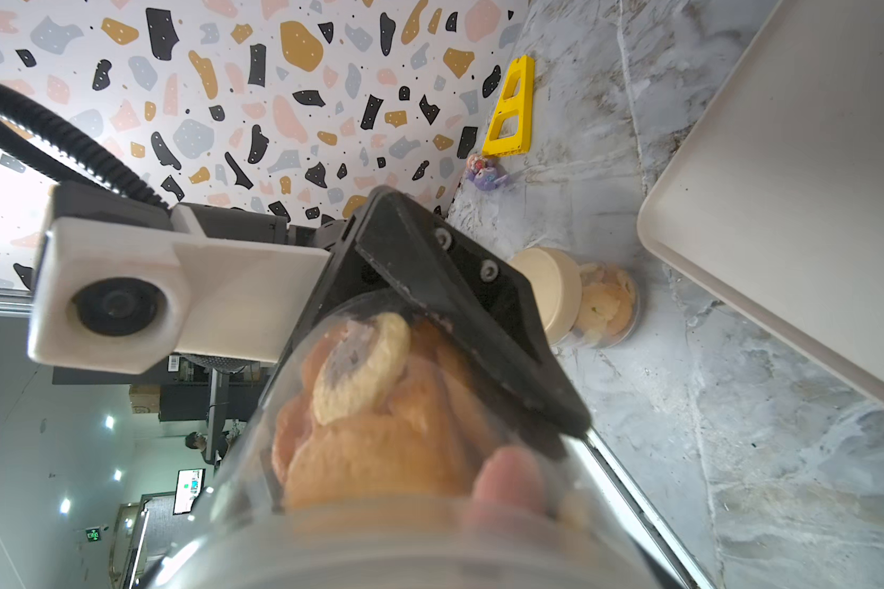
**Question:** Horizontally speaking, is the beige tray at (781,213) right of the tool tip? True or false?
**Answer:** true

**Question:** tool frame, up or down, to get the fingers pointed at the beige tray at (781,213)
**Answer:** up

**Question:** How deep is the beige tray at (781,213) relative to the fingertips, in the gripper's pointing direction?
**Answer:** approx. 7.6 in

